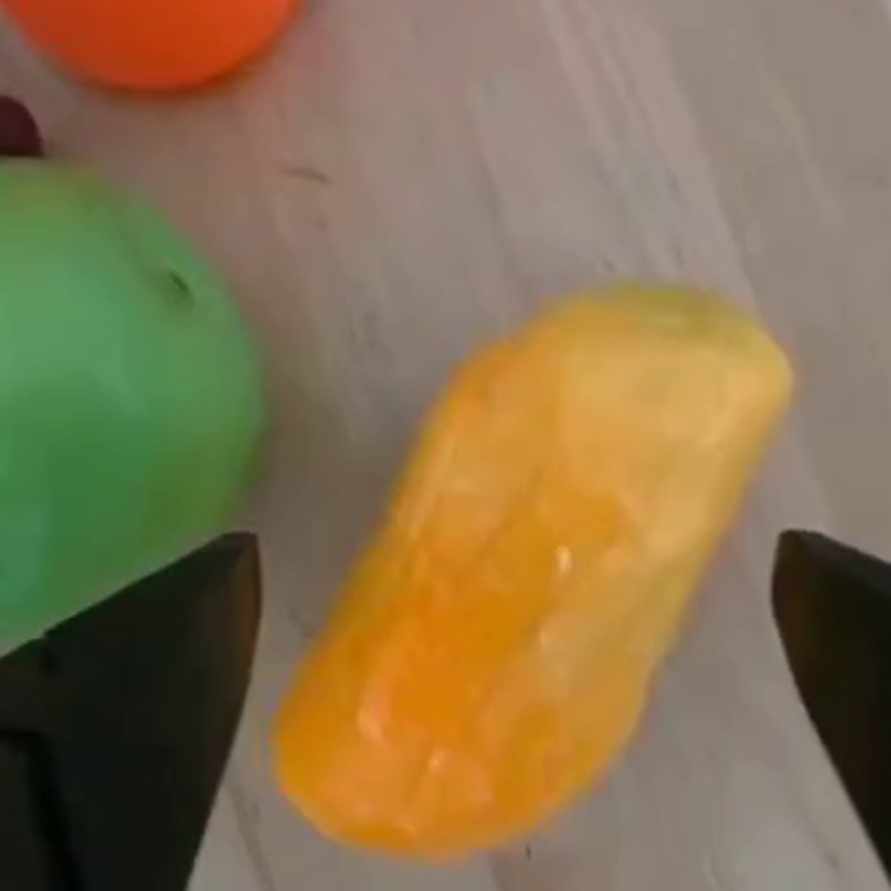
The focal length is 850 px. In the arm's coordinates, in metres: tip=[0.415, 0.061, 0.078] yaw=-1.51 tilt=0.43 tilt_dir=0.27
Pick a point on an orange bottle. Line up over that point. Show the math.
Orange bottle: pixel (151, 14)
Where the gripper would land: (513, 528)
Error right in the image ≈ -0.070 m
Error up in the image ≈ 0.099 m
Image right, in the arm's axes = (cos(yaw), sin(yaw)) = (cos(-1.51), sin(-1.51)) = (0.061, -0.998)
Image up, in the arm's axes = (-sin(yaw), cos(yaw)) = (0.998, 0.061)
Move = error right × image right + error up × image up = -0.070 × (0.061, -0.998) + 0.099 × (0.998, 0.061) = (0.095, 0.076) m
Goal = tip + move = (0.415, 0.061) + (0.095, 0.076) = (0.510, 0.137) m
Distance to move = √(0.095² + 0.076²) = 0.122 m
Already lined up (within 0.02 m)? 0.122 ≥ 0.02, so no
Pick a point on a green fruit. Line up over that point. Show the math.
Green fruit: pixel (3, 395)
Where the gripper would land: (513, 528)
Error right in the image ≈ -0.072 m
Error up in the image ≈ 0.022 m
Image right, in the arm's axes = (cos(yaw), sin(yaw)) = (cos(-1.51), sin(-1.51)) = (0.061, -0.998)
Image up, in the arm's axes = (-sin(yaw), cos(yaw)) = (0.998, 0.061)
Move = error right × image right + error up × image up = -0.072 × (0.061, -0.998) + 0.022 × (0.998, 0.061) = (0.018, 0.073) m
Goal = tip + move = (0.415, 0.061) + (0.018, 0.073) = (0.433, 0.134) m
Distance to move = √(0.018² + 0.073²) = 0.075 m
Already lined up (within 0.02 m)? 0.075 ≥ 0.02, so no
